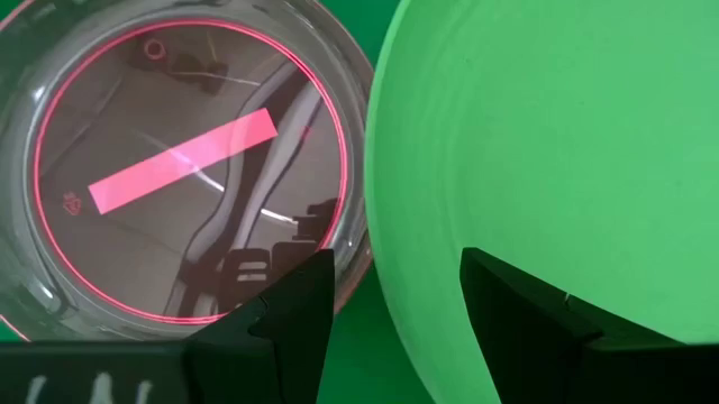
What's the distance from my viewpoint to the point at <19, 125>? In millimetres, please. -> 133 mm
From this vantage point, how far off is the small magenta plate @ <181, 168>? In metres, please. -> 0.138 m
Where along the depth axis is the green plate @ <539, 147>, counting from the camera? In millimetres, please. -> 141 mm
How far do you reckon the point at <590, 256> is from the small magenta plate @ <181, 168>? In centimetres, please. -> 16.1 cm
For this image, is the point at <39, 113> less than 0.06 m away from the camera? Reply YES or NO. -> NO
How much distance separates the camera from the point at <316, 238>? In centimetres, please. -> 13.9 cm
